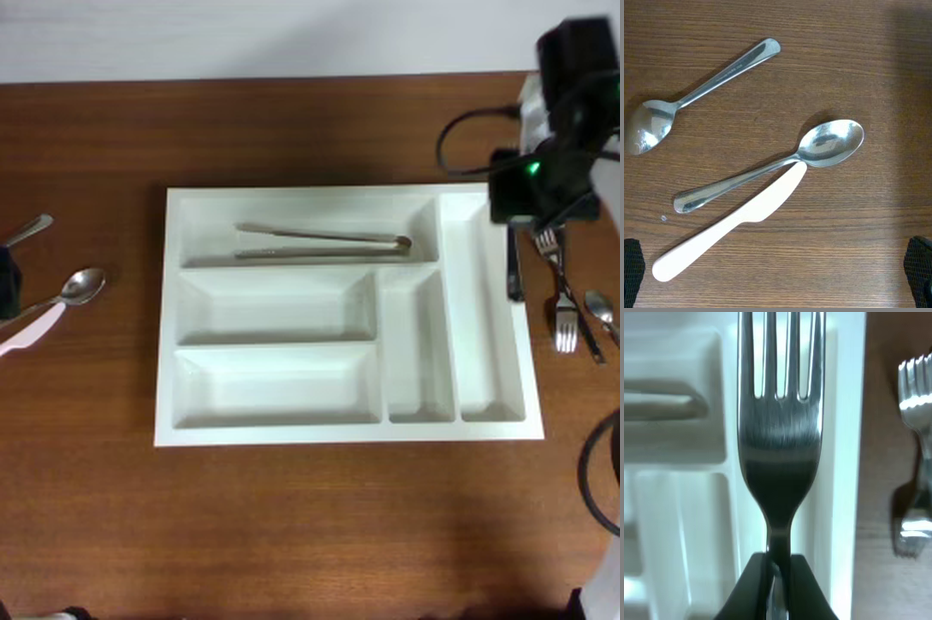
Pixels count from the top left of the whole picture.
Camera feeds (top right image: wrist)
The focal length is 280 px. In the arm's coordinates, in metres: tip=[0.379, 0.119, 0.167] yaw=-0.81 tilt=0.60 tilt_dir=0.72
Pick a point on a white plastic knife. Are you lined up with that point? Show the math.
White plastic knife: pixel (732, 224)
Spot straight below the gripper: (769, 214)
Offset right in the picture ≈ -0.035 m
Offset up in the picture ≈ -0.009 m
Picture right, in the arm's axes = (cos(yaw), sin(yaw)) = (cos(-0.81), sin(-0.81)) = (0.689, -0.724)
Picture up, in the arm's axes = (-sin(yaw), cos(yaw)) = (0.724, 0.689)
Move = offset right * picture right + offset up * picture up = -0.035 * (0.689, -0.724) + (-0.009) * (0.724, 0.689) = (-0.031, 0.019) m
Goal = tip + move = (0.379, 0.119) + (-0.031, 0.019) = (0.348, 0.138) m
Length of the move = sqrt((-0.031)^2 + 0.019^2) = 0.036 m
Lined up (within 0.02 m)? 0.036 >= 0.02, so no
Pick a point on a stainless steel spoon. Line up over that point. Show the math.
Stainless steel spoon: pixel (703, 88)
Spot straight below the gripper: (769, 214)
Offset right in the picture ≈ -0.068 m
Offset up in the picture ≈ 0.124 m
Picture right, in the arm's axes = (cos(yaw), sin(yaw)) = (cos(-0.81), sin(-0.81)) = (0.689, -0.724)
Picture up, in the arm's axes = (-sin(yaw), cos(yaw)) = (0.724, 0.689)
Move = offset right * picture right + offset up * picture up = -0.068 * (0.689, -0.724) + 0.124 * (0.724, 0.689) = (0.043, 0.135) m
Goal = tip + move = (0.379, 0.119) + (0.043, 0.135) = (0.422, 0.254) m
Length of the move = sqrt(0.043^2 + 0.135^2) = 0.142 m
Lined up already (within 0.02 m)? 0.142 >= 0.02, so no
